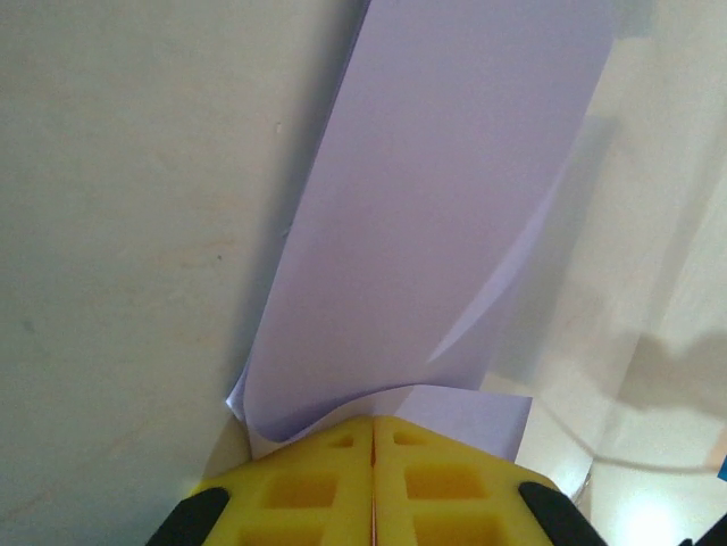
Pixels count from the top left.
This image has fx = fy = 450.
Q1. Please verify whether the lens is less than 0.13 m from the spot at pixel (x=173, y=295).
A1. Yep.

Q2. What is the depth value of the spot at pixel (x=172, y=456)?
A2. Around 0.058 m.

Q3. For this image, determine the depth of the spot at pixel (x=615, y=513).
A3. Around 0.612 m.

